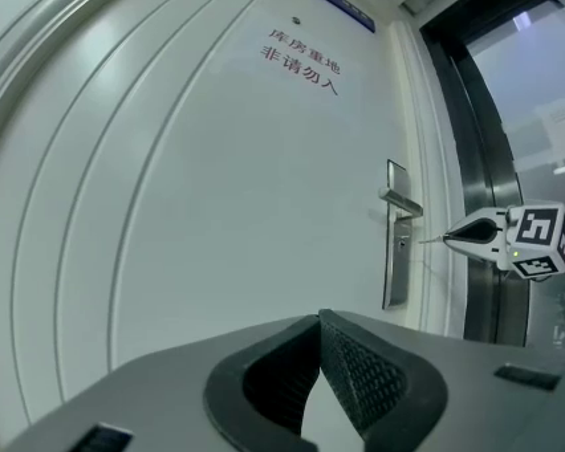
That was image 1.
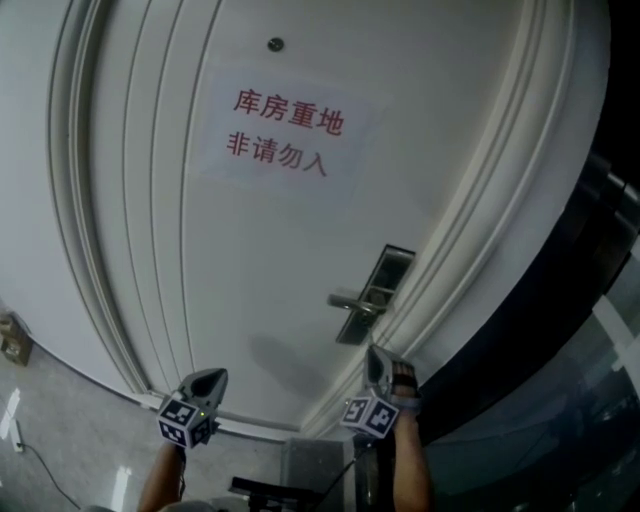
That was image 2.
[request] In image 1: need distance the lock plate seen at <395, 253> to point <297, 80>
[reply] About 0.410 m
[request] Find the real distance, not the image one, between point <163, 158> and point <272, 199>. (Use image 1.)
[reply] About 0.160 m
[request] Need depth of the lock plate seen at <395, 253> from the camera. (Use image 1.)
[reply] About 0.369 m
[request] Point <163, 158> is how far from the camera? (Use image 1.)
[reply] About 0.245 m
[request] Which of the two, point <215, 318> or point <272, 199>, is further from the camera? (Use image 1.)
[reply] Point <272, 199>
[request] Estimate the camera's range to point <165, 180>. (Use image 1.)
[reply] About 0.243 m
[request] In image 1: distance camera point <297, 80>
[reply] About 0.343 m
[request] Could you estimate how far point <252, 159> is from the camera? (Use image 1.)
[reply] About 0.291 m
